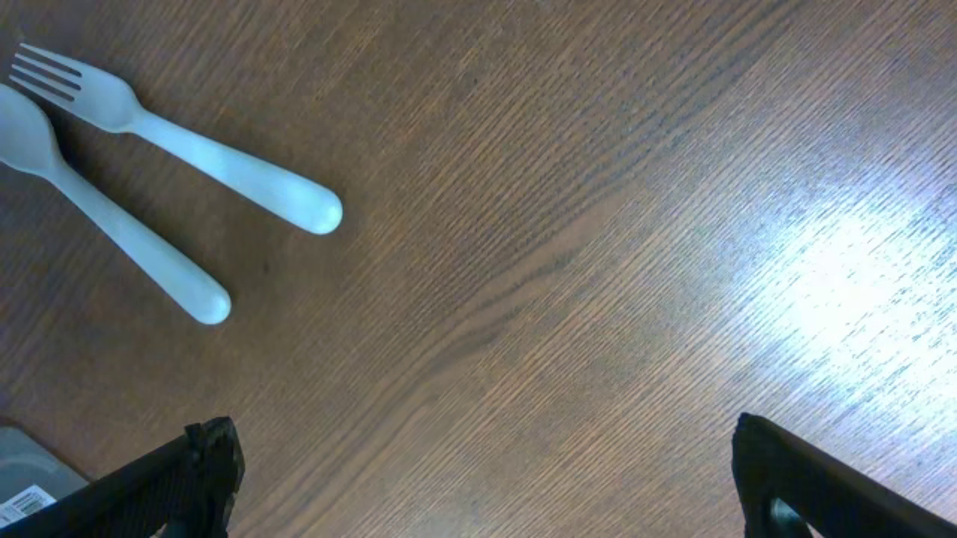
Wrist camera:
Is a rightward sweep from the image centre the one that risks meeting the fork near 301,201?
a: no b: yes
a
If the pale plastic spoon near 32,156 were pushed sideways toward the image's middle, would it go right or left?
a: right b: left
a
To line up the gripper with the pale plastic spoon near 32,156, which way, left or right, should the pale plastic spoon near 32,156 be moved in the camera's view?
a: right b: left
a
